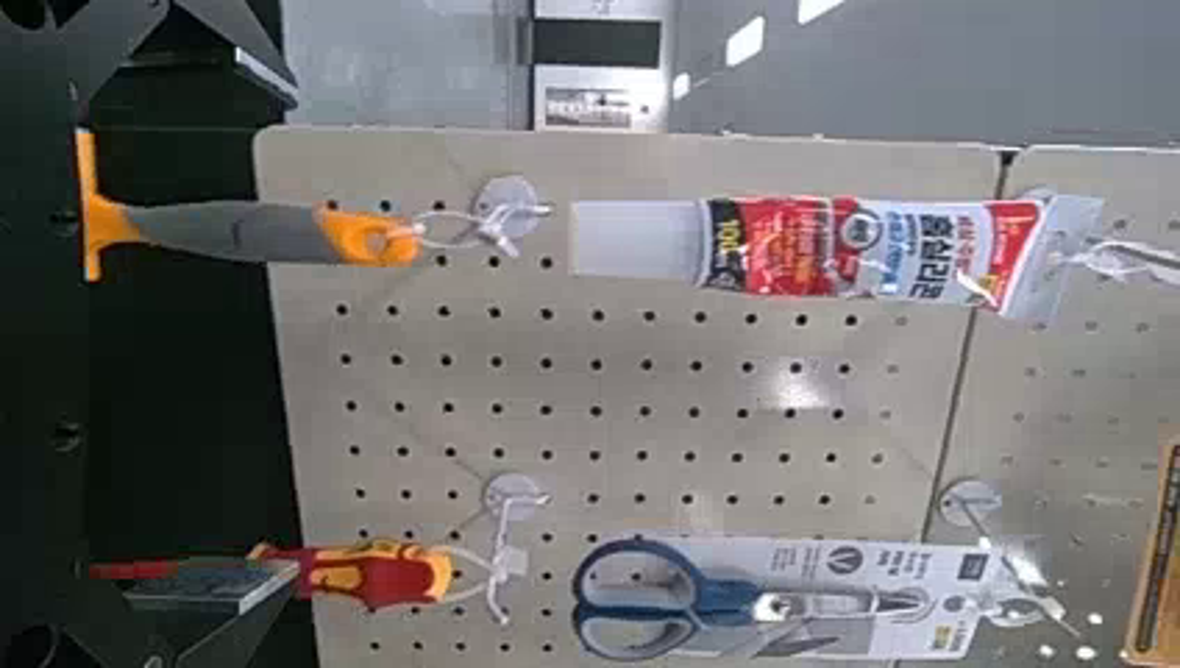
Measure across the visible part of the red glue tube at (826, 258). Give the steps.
Physical size ≈ 20.1 cm
Endpoints: (574, 258), (1070, 258)
Size in the image = 1070 - 574 = 496 px
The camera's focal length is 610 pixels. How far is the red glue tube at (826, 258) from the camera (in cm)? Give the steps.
Depth = focal length * physical size / size in the image = 610 * 20.1 / 496 = 24.7 cm
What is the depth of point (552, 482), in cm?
37.0
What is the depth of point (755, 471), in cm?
37.0
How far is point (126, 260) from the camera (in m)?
0.34
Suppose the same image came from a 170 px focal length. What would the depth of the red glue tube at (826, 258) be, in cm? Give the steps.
Depth = focal length * physical size / size in the image = 170 * 20.1 / 496 = 6.9 cm
